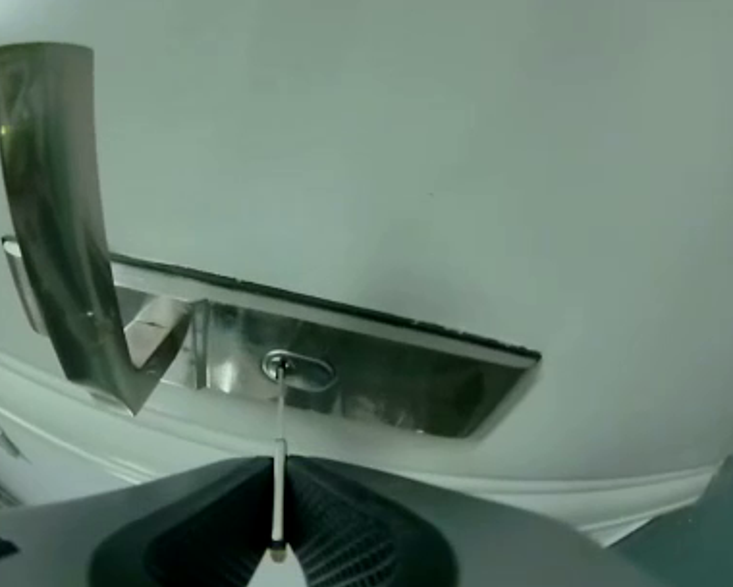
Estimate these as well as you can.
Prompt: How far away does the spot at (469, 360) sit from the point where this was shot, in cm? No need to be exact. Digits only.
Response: 15

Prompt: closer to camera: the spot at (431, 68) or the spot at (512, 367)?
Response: spot at (431, 68)

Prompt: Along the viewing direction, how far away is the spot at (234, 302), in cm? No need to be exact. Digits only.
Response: 12

